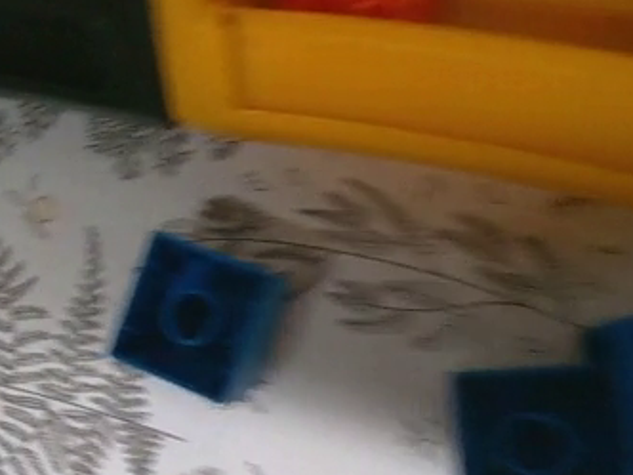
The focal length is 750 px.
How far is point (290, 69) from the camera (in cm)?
14.8
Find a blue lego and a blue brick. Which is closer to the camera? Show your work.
Blue lego: pixel (203, 315), depth ≈ 17.4 cm
Blue brick: pixel (536, 428), depth ≈ 15.1 cm
Comparison: 15.1 < 17.4
Closer to the camera: blue brick
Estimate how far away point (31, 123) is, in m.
0.212
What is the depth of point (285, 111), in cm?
15.4
